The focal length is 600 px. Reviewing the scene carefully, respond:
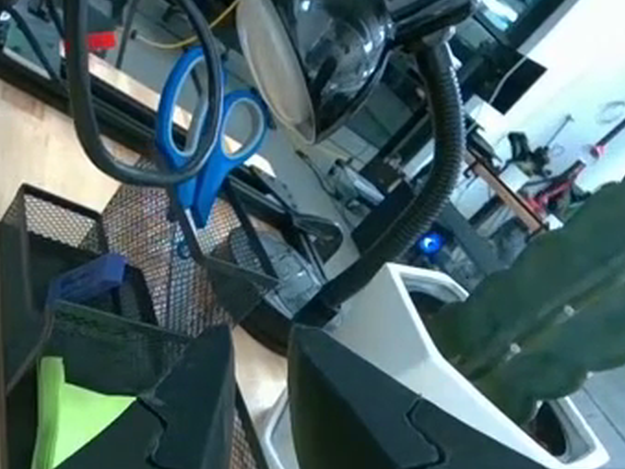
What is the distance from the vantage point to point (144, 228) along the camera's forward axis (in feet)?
1.076

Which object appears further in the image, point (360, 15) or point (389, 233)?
point (389, 233)

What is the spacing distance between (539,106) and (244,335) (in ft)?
16.014

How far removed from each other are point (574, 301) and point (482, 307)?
0.044 meters

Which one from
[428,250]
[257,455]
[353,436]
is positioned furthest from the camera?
[428,250]

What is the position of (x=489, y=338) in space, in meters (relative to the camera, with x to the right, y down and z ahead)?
(0.083, 0.051, 0.304)

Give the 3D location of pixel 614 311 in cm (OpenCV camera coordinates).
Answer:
(12.9, 3.4, 28.2)

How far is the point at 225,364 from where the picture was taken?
0.279 ft

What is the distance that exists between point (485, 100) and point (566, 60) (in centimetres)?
142.0

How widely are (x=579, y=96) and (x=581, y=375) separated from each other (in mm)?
5004

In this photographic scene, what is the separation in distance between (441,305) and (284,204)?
12.87 inches

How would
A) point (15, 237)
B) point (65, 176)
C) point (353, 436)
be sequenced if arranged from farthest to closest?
point (65, 176) → point (15, 237) → point (353, 436)

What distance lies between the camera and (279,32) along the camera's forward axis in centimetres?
37.1

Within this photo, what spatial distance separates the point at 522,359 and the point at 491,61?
3.930 meters

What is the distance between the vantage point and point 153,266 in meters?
0.313

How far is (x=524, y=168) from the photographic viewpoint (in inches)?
148.92

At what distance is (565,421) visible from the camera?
333 millimetres

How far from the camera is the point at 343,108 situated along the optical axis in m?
0.398

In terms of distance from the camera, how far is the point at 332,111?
0.394 m

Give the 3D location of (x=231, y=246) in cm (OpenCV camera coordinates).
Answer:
(-4.7, 0.7, 33.6)

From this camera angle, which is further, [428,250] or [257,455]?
[428,250]

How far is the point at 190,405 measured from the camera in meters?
0.071

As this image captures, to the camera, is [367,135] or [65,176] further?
[367,135]
